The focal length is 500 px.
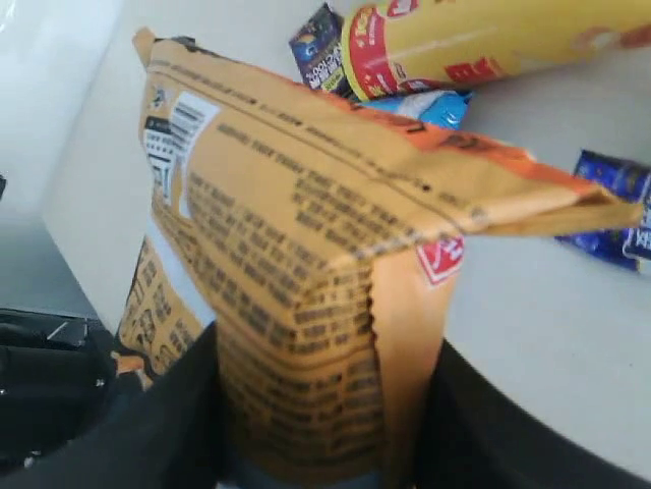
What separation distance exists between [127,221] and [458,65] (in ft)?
1.59

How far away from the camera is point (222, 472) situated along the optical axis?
10.0cm

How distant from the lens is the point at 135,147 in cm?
68.5

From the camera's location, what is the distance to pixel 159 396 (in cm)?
8.3

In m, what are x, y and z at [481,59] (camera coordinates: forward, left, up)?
(0.290, -0.091, 0.093)

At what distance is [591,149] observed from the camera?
0.28 m

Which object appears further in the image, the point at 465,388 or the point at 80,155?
the point at 80,155

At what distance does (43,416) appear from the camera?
0.50m

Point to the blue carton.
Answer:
(608,245)

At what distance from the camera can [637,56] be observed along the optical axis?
27.4 centimetres

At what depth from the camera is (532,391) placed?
266 millimetres

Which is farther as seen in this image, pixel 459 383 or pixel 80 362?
pixel 80 362

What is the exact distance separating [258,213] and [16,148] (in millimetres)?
1000

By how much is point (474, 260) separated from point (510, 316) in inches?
1.57

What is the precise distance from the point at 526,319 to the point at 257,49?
1.291ft

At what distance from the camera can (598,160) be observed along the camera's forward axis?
0.760ft

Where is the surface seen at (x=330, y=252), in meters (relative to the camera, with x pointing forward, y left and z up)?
(0.070, -0.001, -0.004)

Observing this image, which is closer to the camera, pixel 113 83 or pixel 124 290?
pixel 124 290
